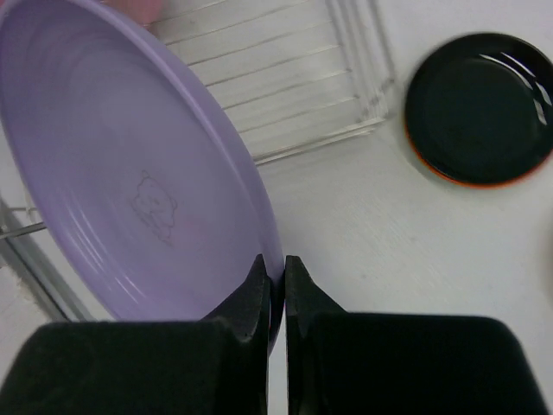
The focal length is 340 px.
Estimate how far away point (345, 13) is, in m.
0.376
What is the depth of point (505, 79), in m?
0.336
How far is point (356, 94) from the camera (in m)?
0.370
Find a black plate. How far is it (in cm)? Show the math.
Location: (479, 110)
Opposite edges: (478, 34), (478, 184)
Apparent size = 184 - 34 = 150 px
Actual size ≈ 14.8 cm
Distance = focal length · actual size / apparent size = 340 · 14.8 / 150 = 33.5 cm
